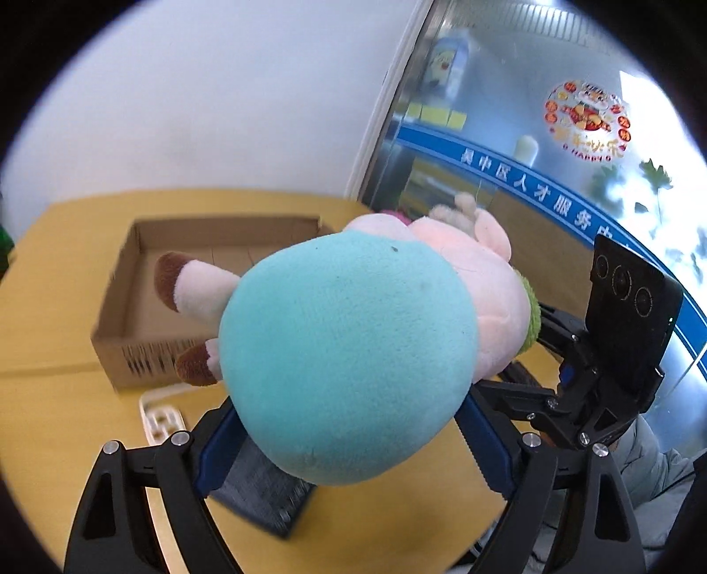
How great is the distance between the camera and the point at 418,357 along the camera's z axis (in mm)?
78

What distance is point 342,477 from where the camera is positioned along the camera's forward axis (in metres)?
0.082

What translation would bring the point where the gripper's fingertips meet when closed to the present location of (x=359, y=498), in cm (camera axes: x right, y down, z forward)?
(0.6, 18.4, 12.2)

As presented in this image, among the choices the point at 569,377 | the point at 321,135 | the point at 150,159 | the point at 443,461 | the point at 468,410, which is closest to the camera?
the point at 468,410

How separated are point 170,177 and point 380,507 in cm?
109.0

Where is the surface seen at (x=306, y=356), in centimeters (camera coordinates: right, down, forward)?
(-1.4, 1.5, 7.6)

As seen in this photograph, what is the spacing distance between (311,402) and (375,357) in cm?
2.3

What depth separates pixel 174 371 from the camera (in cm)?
26.6

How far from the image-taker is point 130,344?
207mm

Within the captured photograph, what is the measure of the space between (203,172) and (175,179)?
112 mm

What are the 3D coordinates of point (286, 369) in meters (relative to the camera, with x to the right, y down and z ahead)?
(-0.020, 0.019, 0.076)

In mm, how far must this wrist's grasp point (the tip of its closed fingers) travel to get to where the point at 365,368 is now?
58

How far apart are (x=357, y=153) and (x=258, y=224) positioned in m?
0.760

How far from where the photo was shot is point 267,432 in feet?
0.253

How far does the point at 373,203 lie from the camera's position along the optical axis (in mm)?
1211

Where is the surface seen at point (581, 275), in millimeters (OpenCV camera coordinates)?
(637, -85, 563)

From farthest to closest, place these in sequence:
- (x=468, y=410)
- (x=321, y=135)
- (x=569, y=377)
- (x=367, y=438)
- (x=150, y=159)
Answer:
1. (x=321, y=135)
2. (x=150, y=159)
3. (x=569, y=377)
4. (x=468, y=410)
5. (x=367, y=438)

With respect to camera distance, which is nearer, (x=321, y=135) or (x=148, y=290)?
(x=148, y=290)

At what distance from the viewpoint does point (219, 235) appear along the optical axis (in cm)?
52.6

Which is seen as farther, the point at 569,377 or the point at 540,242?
the point at 540,242

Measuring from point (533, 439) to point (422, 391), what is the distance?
1.75 inches

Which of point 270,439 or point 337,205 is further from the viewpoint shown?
point 337,205

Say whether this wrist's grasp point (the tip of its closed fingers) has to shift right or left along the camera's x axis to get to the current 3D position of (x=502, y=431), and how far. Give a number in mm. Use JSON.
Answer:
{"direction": "right", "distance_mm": 51}

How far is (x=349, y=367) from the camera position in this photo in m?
0.075

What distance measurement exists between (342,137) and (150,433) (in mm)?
1177

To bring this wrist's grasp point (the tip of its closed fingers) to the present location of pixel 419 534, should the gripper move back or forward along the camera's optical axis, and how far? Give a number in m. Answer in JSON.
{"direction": "forward", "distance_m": 0.092}

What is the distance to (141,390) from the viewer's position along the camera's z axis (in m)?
0.249
